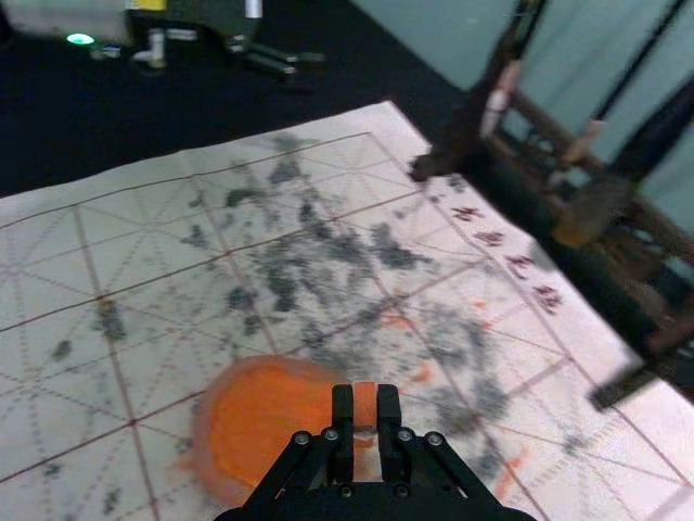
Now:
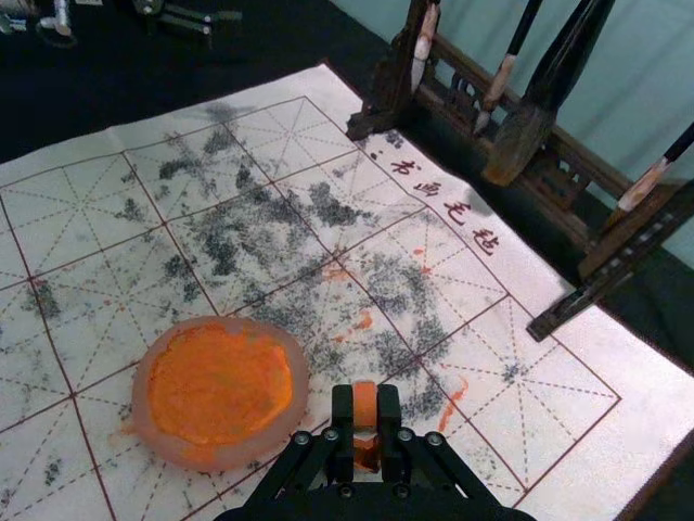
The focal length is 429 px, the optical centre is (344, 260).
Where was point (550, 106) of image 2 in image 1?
[636, 178]
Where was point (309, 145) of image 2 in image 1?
[371, 184]
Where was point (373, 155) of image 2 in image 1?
[435, 199]
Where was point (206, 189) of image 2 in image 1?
[270, 221]
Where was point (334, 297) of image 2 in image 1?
[392, 345]
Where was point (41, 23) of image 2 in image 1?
[137, 56]
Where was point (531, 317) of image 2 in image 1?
[595, 386]
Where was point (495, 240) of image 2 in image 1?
[558, 299]
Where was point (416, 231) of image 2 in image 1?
[477, 283]
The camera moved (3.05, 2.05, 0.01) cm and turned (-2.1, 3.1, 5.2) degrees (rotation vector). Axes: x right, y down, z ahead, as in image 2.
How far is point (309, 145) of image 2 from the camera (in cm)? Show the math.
In image 1: (371, 184)
Lens distortion: small
Without the rotation = (371, 184) rotated by (2.1, -3.1, -5.2) degrees = (340, 167)
Disparity in x = 340 - 309 = 31 px
Pixels from centre = 340 - 344 = -4 px
Depth = (focal length * move right - pixels from centre * move ahead) / disparity = (429 * 3.05 - (-4) * 0.01) / 31 = (1308.45 - (-0.04)) / 31 = 1308.49 / 31 = 42.2 cm
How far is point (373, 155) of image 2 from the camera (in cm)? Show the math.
In image 1: (435, 199)
Lens distortion: small
Without the rotation = (435, 199) rotated by (2.1, -3.1, -5.2) degrees = (405, 177)
Disparity in x = 405 - 373 = 32 px
Pixels from centre = 405 - 344 = 61 px
Depth = (focal length * move right - pixels from centre * move ahead) / disparity = (429 * 3.05 - 61 * 0.01) / 32 = (1308.45 - 0.61) / 32 = 1307.84 / 32 = 40.9 cm
